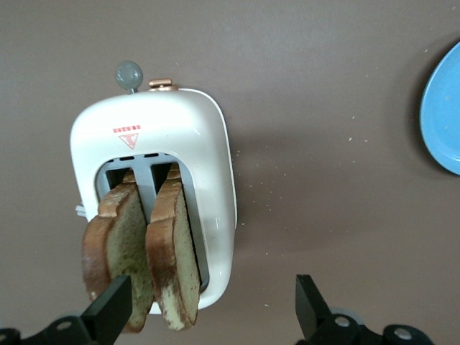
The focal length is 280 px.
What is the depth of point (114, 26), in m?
0.360
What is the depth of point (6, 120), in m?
0.397
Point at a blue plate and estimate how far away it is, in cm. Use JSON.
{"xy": [440, 111], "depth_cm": 36.8}
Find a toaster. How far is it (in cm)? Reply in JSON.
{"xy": [142, 132], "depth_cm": 23.4}
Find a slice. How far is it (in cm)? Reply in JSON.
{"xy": [171, 260], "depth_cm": 18.8}
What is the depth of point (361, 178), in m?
0.407
